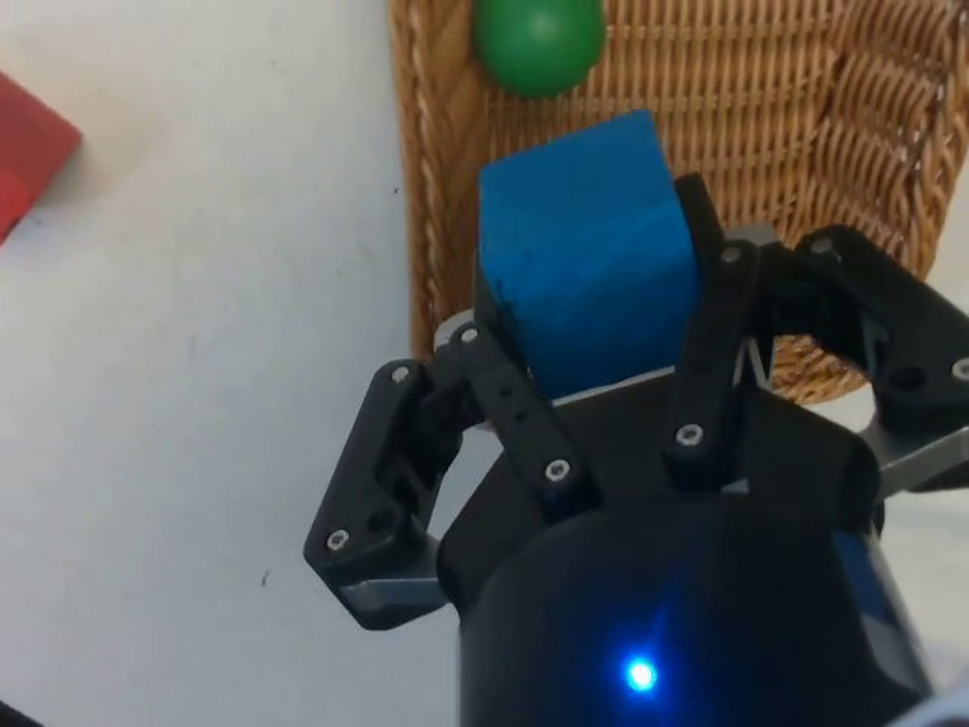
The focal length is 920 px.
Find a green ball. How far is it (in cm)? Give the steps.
Pixel: (536, 41)
Opposite edges: (476, 49), (601, 49)
Apparent size = 601 - 476 = 125 px
Actual size ≈ 4.0 cm
Distance = focal length · actual size / apparent size = 920 · 4.0 / 125 = 29.4 cm
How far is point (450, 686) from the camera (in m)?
0.622
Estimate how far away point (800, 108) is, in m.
0.348
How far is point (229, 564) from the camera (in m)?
0.532
